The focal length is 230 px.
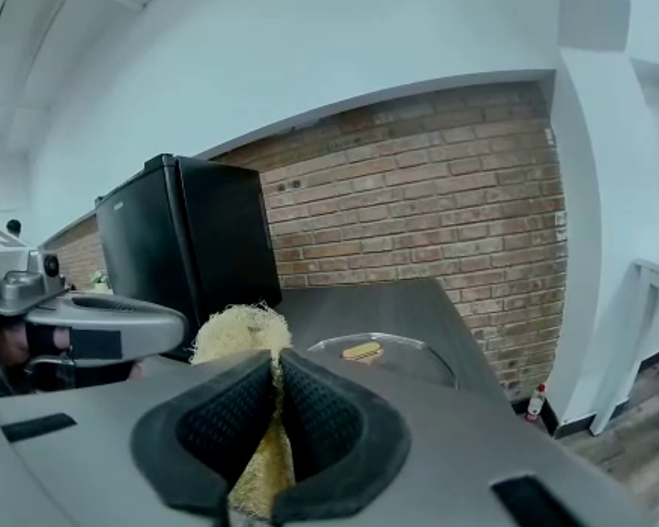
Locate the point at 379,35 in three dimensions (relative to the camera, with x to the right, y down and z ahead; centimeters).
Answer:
(22.1, -76.5, 57.2)

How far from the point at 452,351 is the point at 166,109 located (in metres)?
1.432

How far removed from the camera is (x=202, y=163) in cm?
45.2

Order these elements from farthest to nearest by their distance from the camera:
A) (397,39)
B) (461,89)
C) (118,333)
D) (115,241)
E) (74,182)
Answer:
(74,182) → (461,89) → (397,39) → (115,241) → (118,333)

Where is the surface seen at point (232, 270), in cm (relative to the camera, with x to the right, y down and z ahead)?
(-24.8, 2.1, 55.1)

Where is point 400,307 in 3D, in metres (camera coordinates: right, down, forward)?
(0.211, 0.131, 0.680)

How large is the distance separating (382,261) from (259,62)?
36.74 inches

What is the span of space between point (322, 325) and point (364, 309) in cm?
14.5

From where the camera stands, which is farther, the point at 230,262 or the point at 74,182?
the point at 74,182

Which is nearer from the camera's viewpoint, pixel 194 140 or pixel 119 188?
pixel 119 188

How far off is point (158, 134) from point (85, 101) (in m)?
1.197

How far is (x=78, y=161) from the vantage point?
1001 mm

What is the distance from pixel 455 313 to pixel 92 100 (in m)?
2.441

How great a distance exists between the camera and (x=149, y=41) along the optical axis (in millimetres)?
671

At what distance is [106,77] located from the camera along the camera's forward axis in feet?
2.532

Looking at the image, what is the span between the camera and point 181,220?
402 mm

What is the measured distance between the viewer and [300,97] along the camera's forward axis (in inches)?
26.81

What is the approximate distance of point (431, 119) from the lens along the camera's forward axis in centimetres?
74.8

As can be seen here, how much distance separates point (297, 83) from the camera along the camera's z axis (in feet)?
2.189

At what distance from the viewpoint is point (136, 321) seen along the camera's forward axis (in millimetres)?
109

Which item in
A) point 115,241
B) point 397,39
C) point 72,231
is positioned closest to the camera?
point 115,241

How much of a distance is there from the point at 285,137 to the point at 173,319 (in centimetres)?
93.5

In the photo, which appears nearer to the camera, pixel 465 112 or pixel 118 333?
pixel 118 333
